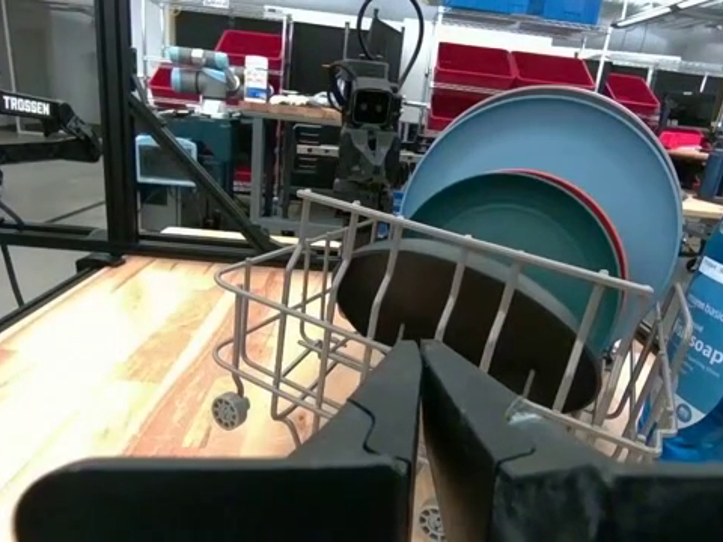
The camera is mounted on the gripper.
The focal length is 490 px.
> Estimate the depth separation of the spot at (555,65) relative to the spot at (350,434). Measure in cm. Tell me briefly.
301.0 centimeters.
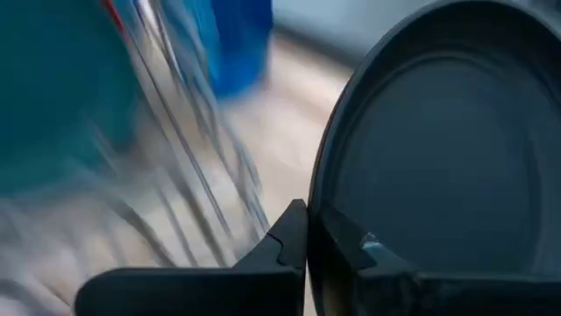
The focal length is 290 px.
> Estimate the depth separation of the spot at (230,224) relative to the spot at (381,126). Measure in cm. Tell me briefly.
11.2 centimeters.
